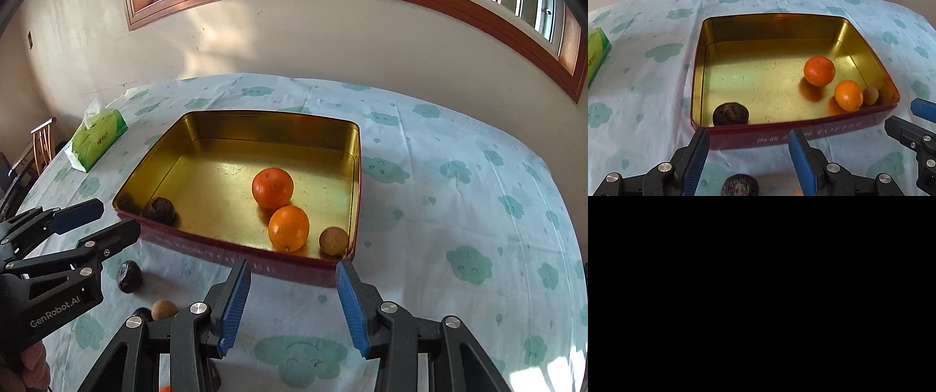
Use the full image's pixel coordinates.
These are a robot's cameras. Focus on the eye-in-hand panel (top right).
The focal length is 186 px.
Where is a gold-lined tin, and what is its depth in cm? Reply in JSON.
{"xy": [777, 20], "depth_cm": 27.3}
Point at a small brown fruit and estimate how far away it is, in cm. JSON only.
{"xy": [871, 96], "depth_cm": 20.7}
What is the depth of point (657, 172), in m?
0.070
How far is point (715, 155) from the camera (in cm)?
18.2
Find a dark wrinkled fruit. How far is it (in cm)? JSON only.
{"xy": [731, 114], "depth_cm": 18.3}
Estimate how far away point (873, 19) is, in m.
0.377
